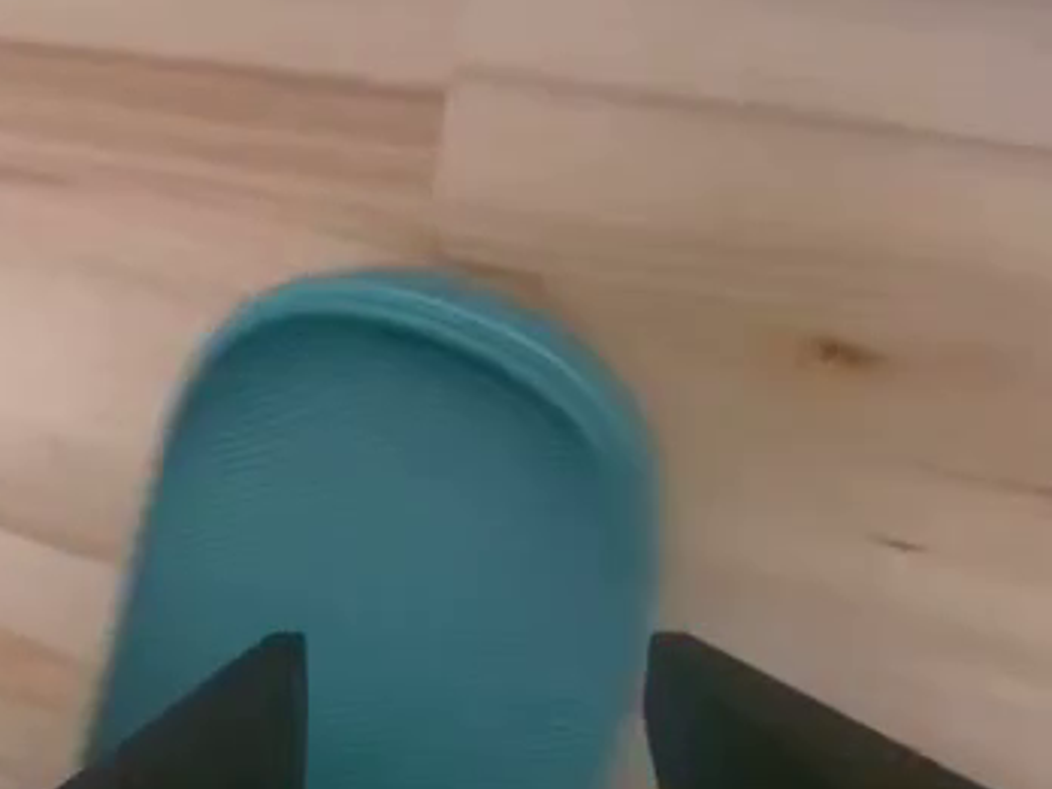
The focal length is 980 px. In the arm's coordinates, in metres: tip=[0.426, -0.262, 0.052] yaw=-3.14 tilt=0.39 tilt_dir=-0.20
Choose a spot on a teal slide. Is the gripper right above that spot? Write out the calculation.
Teal slide: at (400, 494)
Spot straight below the gripper: (580, 535)
Gap right in the image ≈ -0.028 m
Gap up in the image ≈ 0.004 m
Image right, in the arm's axes = (cos(yaw), sin(yaw)) = (cos(-3.14), sin(-3.14)) = (-1.000, -0.002)
Image up, in the arm's axes = (-sin(yaw), cos(yaw)) = (0.002, -1.000)
Move = gap right * image right + gap up * image up = -0.028 * (-1.000, -0.002) + 0.004 * (0.002, -1.000) = (0.028, -0.004) m
New position = tip + move = (0.426, -0.262) + (0.028, -0.004) = (0.454, -0.266) m
Length of the move = sqrt(0.028^2 + (-0.004)^2) = 0.028 m
Lined up (within 0.02 m)? 0.028 >= 0.02, so no
